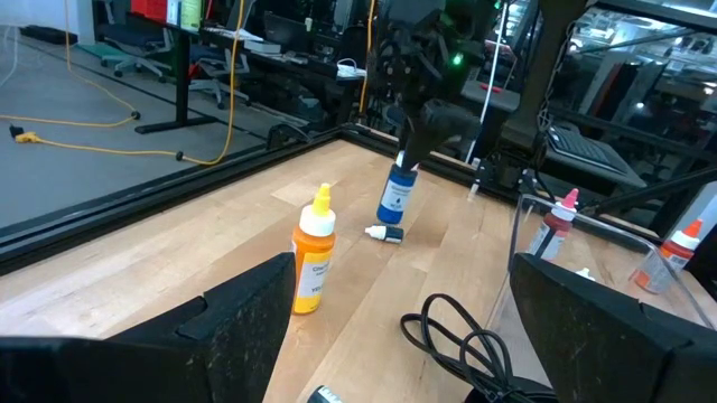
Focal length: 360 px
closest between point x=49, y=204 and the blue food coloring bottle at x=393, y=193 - the blue food coloring bottle at x=393, y=193
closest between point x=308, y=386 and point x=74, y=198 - point x=308, y=386
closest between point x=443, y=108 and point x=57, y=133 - point x=443, y=108
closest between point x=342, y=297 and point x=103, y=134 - point x=342, y=297
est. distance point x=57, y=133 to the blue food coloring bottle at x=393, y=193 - 264 cm
